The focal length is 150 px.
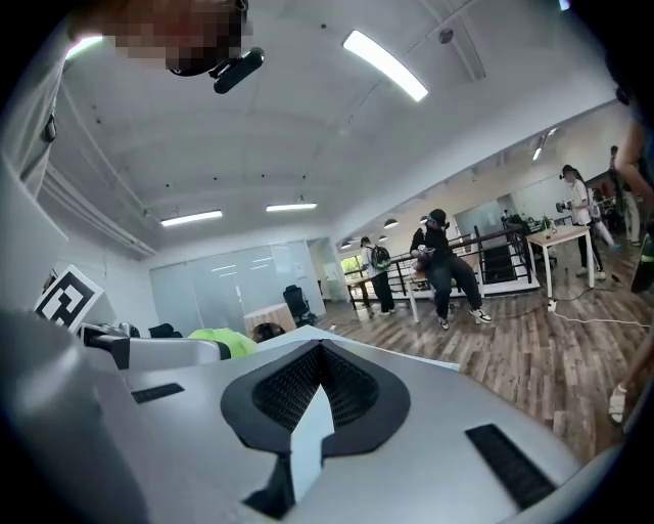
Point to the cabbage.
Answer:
(227,343)

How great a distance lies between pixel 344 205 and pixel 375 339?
136.40 inches

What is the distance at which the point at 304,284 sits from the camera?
413.8 cm

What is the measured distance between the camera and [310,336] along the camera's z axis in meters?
1.085

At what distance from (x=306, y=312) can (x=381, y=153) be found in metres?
4.011

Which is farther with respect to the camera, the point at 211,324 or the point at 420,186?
the point at 211,324

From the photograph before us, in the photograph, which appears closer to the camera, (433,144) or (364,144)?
(433,144)

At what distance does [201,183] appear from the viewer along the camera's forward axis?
253.0cm

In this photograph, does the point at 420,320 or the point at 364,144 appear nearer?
the point at 420,320

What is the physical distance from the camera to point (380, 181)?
3079mm

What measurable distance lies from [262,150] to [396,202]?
2816mm

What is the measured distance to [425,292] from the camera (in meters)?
2.976

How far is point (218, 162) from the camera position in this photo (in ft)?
7.314

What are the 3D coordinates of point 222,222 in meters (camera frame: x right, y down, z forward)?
(-2.576, -0.978, 3.437)

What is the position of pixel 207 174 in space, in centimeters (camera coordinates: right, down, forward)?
(-228.4, -170.5, 237.8)

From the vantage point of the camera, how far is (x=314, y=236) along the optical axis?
180.06 inches

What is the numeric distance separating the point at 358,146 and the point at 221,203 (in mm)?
3426

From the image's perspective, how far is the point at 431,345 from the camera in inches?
55.44
